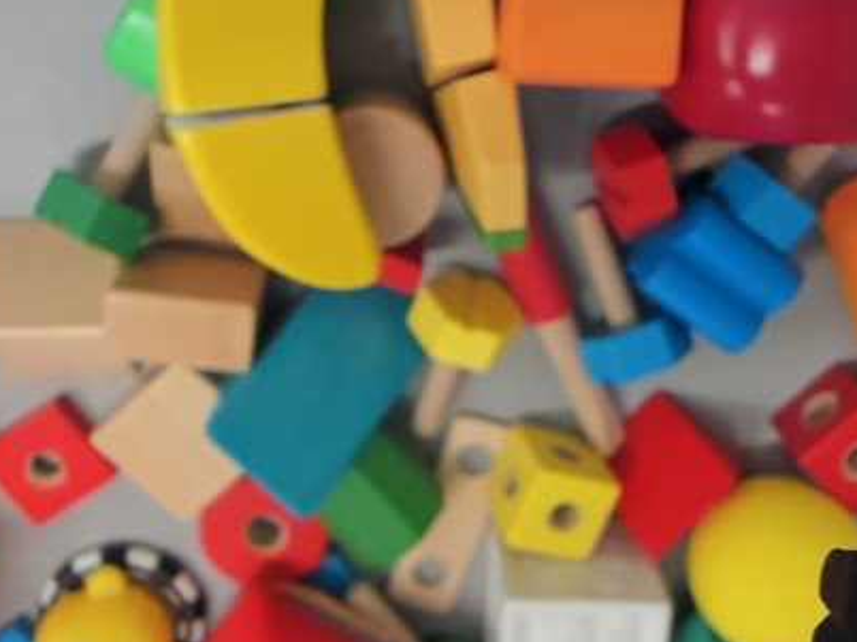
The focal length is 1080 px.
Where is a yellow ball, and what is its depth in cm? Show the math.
Position in the image: (755, 553)
Opposite edges: (725, 640), (810, 487)
Size in the image = sqrt((810 - 725)**2 + (640 - 487)**2) = 175 px
True size ~ 5.8 cm
Distance from the camera = focal length * true size / size in the image = 1080 * 5.8 / 175 = 35.8 cm
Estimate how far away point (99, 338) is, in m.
0.350
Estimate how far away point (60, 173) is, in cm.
32.8
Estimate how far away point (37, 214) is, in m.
0.328
